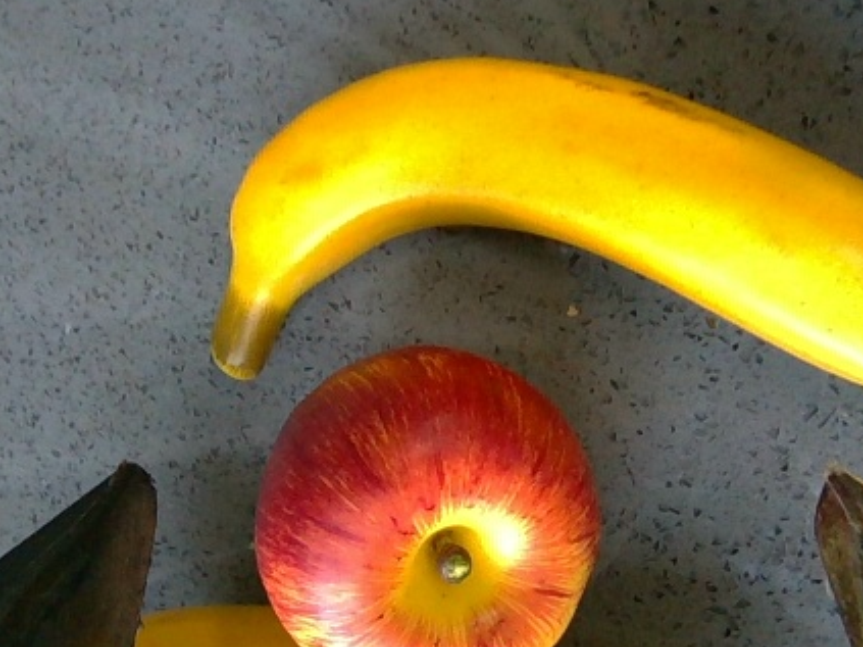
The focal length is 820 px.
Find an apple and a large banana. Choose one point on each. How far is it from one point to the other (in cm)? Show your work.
Apple: pixel (429, 521), depth ≈ 15.3 cm
Large banana: pixel (615, 168), depth ≈ 16.9 cm
Gap in the image plane ≈ 7.9 cm
Depth gap = 16.9 - 15.3 = 1.6 cm
Straight-line distance = √(gap in the image plane² + depth gap²) = √(7.9² + 1.6²) = 8.1 cm
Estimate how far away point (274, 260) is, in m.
0.210
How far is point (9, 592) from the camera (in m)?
0.074
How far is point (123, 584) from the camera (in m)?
0.090
